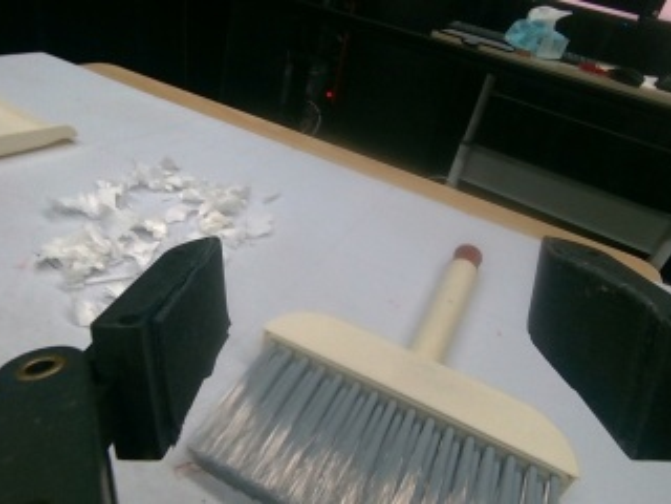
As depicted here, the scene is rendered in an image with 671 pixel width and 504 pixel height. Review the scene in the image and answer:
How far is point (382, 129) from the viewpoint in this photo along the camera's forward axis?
1895 mm

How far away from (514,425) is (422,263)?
15.9cm

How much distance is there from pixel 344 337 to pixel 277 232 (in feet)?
0.422

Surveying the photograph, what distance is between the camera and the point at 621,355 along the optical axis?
7.2 centimetres

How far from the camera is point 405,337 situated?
0.285 meters

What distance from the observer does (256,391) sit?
22.8 centimetres

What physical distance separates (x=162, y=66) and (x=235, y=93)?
11.16 inches

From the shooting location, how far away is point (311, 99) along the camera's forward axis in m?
1.996

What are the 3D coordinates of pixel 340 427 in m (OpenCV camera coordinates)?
(0.003, 0.085, 0.220)

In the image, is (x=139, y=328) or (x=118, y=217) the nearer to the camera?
(x=139, y=328)

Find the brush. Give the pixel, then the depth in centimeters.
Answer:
[403, 404], 23.1 centimeters

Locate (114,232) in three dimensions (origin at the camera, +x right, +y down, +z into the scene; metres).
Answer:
(-0.153, -0.014, 0.317)

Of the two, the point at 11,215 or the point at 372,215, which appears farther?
the point at 372,215

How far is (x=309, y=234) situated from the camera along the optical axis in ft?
1.190

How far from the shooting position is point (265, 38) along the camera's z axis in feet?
5.463

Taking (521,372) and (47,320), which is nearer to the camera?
(47,320)

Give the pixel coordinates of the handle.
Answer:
(445,301)

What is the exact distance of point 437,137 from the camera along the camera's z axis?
68.91 inches

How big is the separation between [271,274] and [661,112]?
3.372 ft
